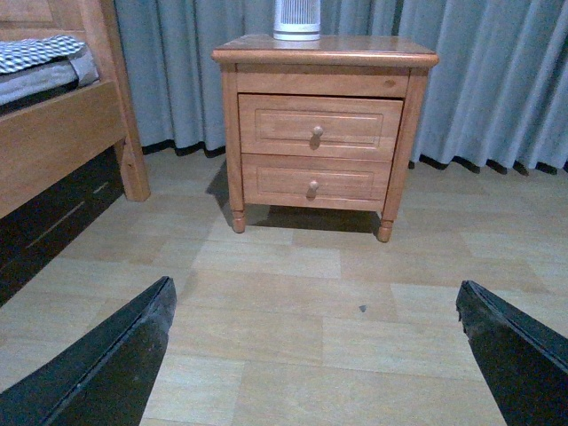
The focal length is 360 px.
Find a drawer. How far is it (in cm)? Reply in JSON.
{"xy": [308, 126], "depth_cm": 81.0}
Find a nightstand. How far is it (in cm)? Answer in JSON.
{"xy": [322, 113], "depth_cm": 79.3}
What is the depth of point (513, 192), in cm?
120.8
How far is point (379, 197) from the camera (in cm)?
87.8
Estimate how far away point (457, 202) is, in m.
1.150
